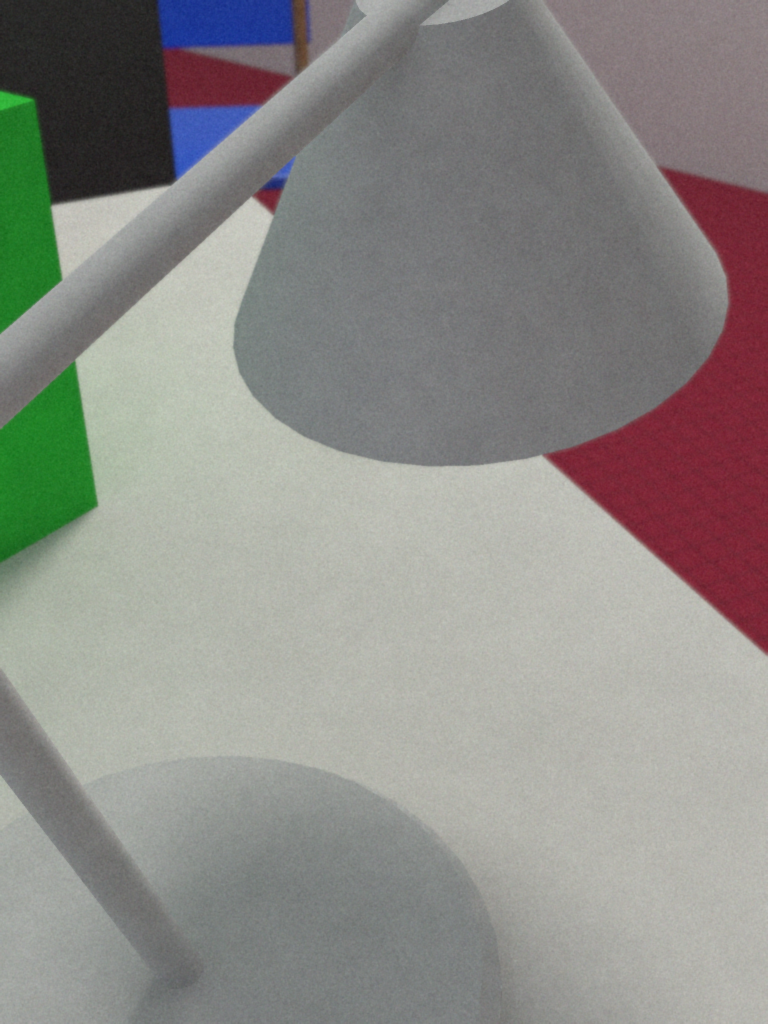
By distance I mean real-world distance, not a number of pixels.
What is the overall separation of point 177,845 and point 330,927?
0.176 ft

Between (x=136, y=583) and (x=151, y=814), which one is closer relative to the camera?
(x=151, y=814)

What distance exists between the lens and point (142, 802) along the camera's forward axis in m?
0.402

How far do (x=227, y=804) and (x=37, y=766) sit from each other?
0.138 metres

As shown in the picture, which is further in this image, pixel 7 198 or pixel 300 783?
pixel 7 198

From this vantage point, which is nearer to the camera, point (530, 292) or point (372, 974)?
point (530, 292)

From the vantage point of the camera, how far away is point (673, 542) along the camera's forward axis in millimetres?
2214

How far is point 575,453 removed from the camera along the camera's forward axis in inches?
96.73

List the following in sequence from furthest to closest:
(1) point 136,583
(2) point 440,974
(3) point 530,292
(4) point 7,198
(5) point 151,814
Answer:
(1) point 136,583 → (4) point 7,198 → (5) point 151,814 → (2) point 440,974 → (3) point 530,292

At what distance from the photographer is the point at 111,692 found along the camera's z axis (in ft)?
1.546

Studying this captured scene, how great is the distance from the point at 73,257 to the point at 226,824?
49.3 cm

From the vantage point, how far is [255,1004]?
1.121ft

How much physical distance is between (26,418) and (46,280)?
54 mm

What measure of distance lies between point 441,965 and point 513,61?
0.224 m

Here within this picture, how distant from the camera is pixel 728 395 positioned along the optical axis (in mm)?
2630

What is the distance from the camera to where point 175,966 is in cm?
33.8

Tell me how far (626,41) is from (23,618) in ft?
11.472

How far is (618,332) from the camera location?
33.3cm

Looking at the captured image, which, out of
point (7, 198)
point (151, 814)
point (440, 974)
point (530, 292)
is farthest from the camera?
point (7, 198)

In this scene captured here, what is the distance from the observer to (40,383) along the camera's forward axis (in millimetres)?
239

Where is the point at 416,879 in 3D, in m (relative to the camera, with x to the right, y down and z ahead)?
(0.009, 0.101, 0.375)

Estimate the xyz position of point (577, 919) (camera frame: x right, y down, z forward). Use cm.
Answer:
(5.5, 11.5, 38.5)

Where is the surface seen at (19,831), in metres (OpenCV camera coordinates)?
(-0.105, 0.092, 0.393)
